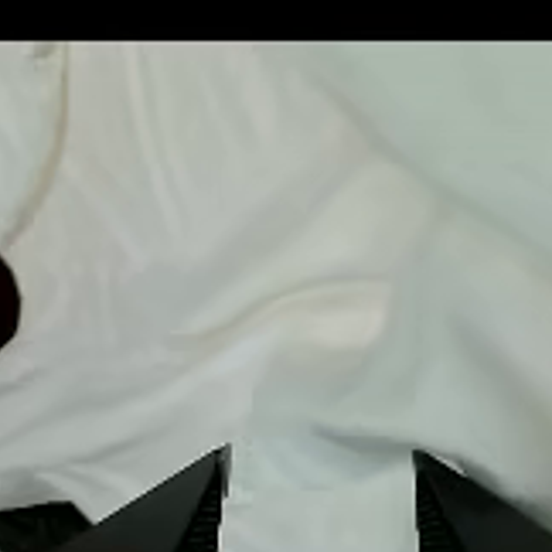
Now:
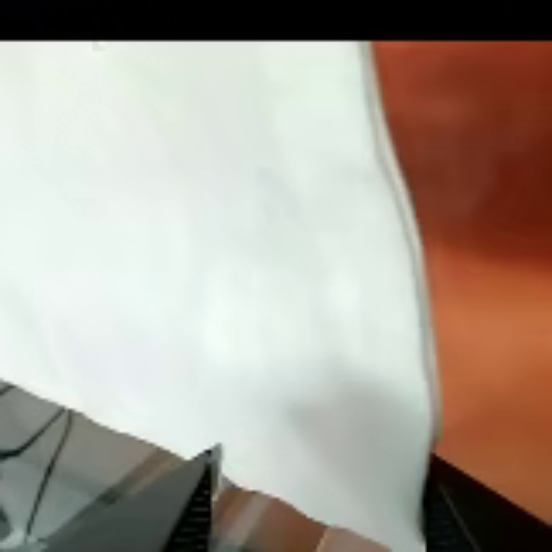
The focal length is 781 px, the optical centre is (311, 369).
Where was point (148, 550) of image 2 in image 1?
on the gripper
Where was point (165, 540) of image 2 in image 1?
on the gripper
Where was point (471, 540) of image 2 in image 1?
on the gripper
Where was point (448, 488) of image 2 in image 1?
on the gripper
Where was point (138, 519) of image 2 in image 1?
on the gripper
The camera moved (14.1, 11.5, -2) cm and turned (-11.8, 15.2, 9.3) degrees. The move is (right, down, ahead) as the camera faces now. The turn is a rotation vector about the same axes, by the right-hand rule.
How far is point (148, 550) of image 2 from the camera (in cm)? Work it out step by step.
Match in image 1: it moves with the camera, so can't triangulate
Estimated depth ≈ 15.0 cm
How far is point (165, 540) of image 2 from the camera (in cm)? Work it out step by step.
Match in image 1: it moves with the camera, so can't triangulate
Estimated depth ≈ 15.5 cm
